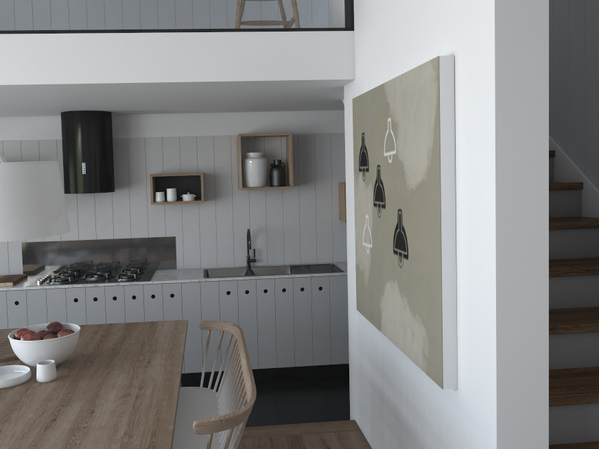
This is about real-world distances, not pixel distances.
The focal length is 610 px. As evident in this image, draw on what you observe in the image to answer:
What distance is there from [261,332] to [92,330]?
6.19 ft

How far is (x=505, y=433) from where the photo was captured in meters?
2.01

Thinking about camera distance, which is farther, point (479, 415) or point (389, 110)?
point (389, 110)

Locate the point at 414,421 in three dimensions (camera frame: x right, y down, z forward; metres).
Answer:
(0.52, 0.89, 2.81)

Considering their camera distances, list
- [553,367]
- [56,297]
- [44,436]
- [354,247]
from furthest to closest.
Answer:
[56,297] > [354,247] > [553,367] > [44,436]

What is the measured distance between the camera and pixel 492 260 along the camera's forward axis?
1982 millimetres

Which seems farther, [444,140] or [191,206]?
[191,206]

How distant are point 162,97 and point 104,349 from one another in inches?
75.1

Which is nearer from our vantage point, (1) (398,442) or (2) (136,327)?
(1) (398,442)

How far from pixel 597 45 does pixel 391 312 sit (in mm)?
1854

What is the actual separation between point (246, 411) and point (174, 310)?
293 centimetres

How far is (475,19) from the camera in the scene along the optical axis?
2.02 meters

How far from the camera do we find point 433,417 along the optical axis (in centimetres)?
257

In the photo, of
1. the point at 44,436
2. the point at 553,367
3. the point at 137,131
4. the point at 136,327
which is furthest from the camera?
the point at 137,131

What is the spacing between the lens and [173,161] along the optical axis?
535 cm

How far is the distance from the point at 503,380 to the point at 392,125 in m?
1.23

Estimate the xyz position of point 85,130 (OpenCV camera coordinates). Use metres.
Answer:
(-1.75, -0.76, 4.82)

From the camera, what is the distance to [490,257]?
1.99 meters

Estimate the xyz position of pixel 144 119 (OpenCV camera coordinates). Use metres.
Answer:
(-1.38, -0.93, 5.29)

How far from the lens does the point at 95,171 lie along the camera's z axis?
192 inches

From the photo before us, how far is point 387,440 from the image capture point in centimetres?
326

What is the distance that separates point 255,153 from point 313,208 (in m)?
0.78

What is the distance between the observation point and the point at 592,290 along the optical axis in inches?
116
